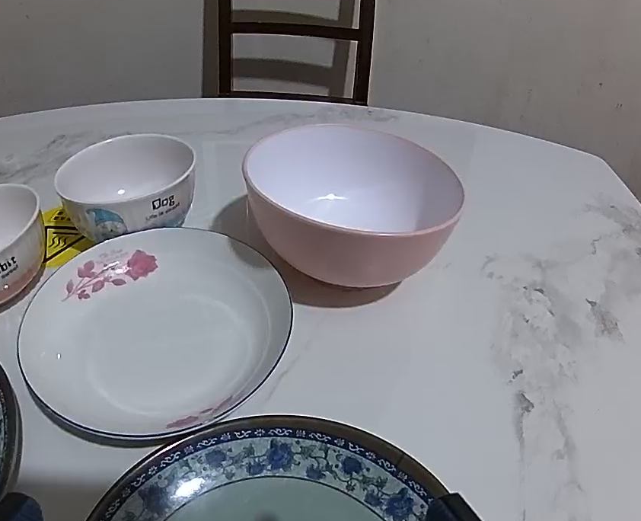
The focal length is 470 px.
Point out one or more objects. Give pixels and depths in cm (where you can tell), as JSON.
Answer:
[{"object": "white marble table", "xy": [582, 364], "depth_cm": 31.4}, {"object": "yellow sticker", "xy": [62, 238], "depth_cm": 36.2}, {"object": "larger pink bowl", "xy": [350, 204], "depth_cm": 39.7}, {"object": "Dog bowl", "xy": [125, 189]}, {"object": "white rose plate", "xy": [155, 334], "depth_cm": 28.9}]

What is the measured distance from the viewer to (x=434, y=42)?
1.12 metres

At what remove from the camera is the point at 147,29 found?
103.2cm

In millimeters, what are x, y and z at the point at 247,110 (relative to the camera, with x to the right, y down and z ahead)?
(-89, -202, 596)

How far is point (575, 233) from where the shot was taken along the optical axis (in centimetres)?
45.9

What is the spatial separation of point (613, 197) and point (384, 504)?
0.56 meters

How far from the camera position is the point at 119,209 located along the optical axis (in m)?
0.30

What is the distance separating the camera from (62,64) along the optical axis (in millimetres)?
1040

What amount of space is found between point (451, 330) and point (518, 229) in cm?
18.0

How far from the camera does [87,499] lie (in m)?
0.20

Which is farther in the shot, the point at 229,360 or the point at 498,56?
the point at 498,56

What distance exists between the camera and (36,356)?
0.785 ft

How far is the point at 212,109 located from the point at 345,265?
408mm

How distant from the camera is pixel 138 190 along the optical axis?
15.52 inches

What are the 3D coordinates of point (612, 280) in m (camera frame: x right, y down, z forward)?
(0.295, 0.003, 0.405)

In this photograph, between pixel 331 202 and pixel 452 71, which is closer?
pixel 331 202

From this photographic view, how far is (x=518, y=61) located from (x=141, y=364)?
127.6 cm

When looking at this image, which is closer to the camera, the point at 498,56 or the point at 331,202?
the point at 331,202
